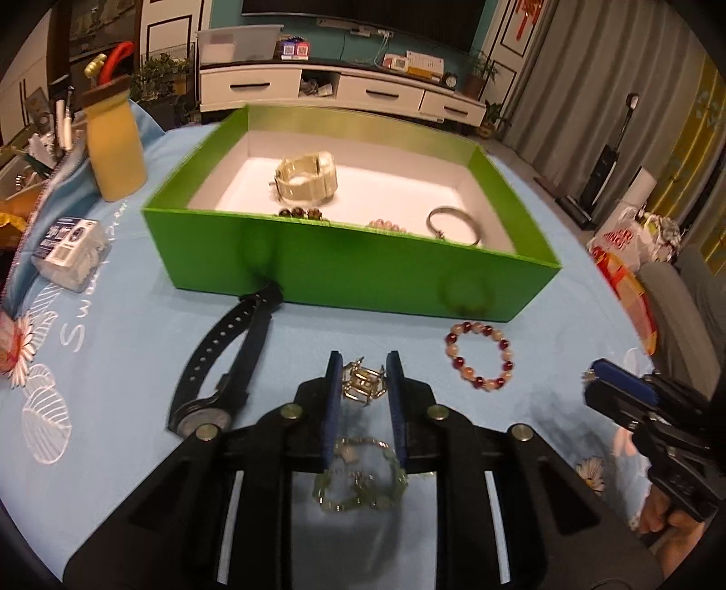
### Am I right that the spot at pixel (x=246, y=98) is closer to the camera than the black watch at (x=223, y=363), or not?
A. Yes
B. No
B. No

### Please compare the green box at (x=345, y=268) and the small gold trinket at (x=363, y=386) and say which is nearer to the camera.
A. the green box
B. the small gold trinket
B. the small gold trinket

### What is the depth value of the spot at pixel (x=375, y=451)?
A. 13.8 centimeters
B. 8.0 centimeters
A. 13.8 centimeters

### Relative to the spot at pixel (x=514, y=450), how far back does the spot at pixel (x=407, y=316) sit?
A. 4.1 centimeters
B. 7.7 centimeters
C. 14.4 centimeters
C. 14.4 centimeters

### Let me check the distance from the small gold trinket at (x=363, y=386) to the black watch at (x=223, y=363).
A. 4.4 centimeters
B. 9.1 centimeters
B. 9.1 centimeters

### How far away from the viewer does the spot at pixel (x=258, y=355) sit?
A. 7.8 centimeters
B. 14.8 centimeters
C. 28.1 centimeters
D. 53.2 centimeters
B. 14.8 centimeters

### camera to the spot at pixel (x=173, y=317) distance pls
A. 2.3 centimeters
B. 4.3 centimeters
C. 15.9 centimeters
D. 8.3 centimeters
C. 15.9 centimeters

### From the camera, how far is the spot at pixel (x=489, y=63)?
A. 158.6 centimeters
B. 89.0 centimeters
C. 282.6 centimeters
A. 158.6 centimeters

